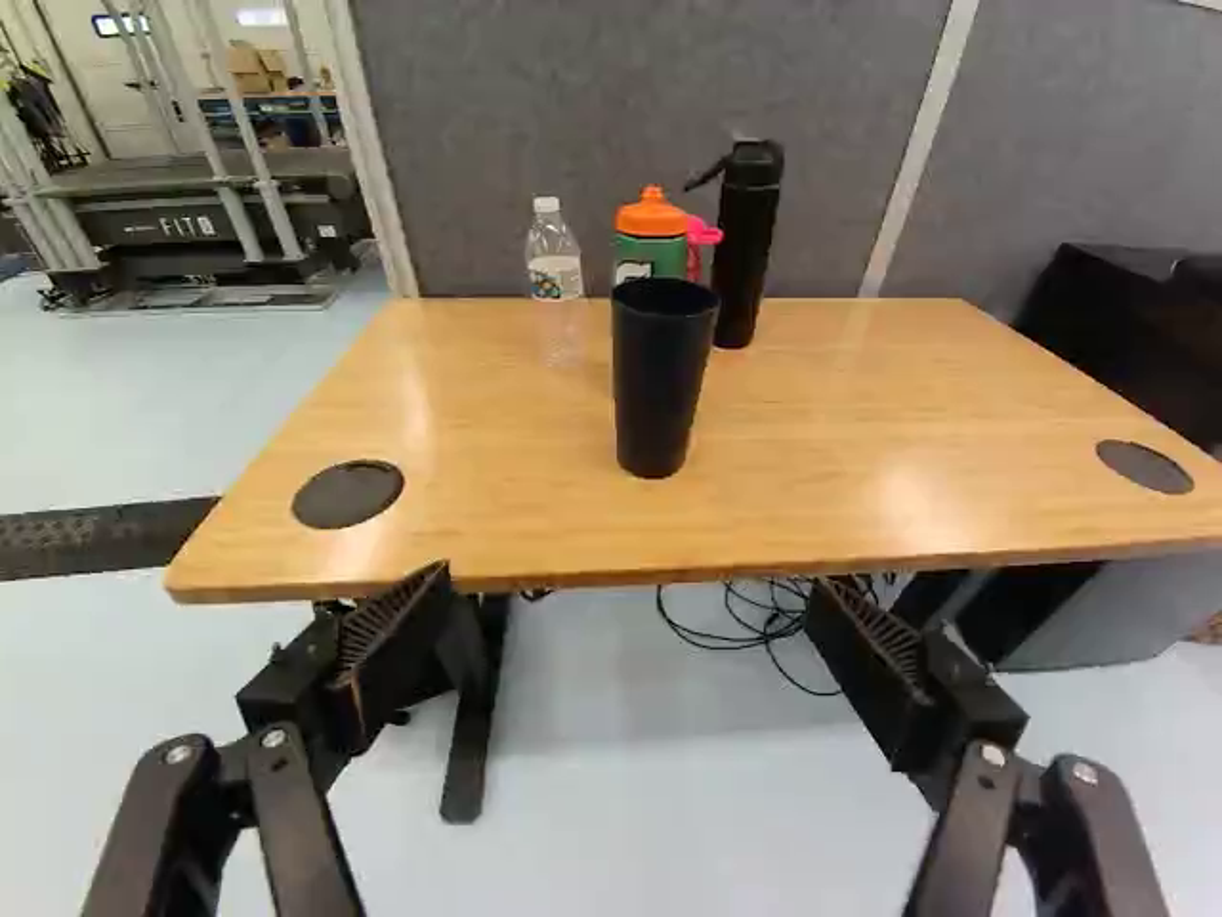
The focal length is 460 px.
> Report the depth value at the black tumbler @ 642,352. I need it in millimetres. Leave out the unit.
363
> Looking at this picture, how long is the black tumbler @ 642,352? I need it in millimetres. Leave out the unit.
181
> Do you know how wide the black tumbler @ 642,352 is? I need it in millimetres. Leave out the unit.
75
